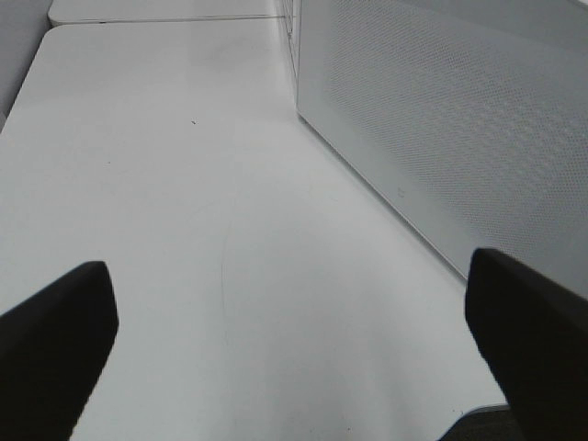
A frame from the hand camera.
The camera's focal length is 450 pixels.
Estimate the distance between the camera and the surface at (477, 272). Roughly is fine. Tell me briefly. Depth: 12 cm.
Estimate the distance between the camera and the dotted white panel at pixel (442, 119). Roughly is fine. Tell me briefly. Depth: 34 cm.
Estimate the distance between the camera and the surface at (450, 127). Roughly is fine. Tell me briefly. Depth: 33 cm.
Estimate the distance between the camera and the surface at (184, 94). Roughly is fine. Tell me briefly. Depth: 57 cm.
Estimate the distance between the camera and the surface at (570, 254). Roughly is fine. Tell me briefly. Depth: 29 cm.
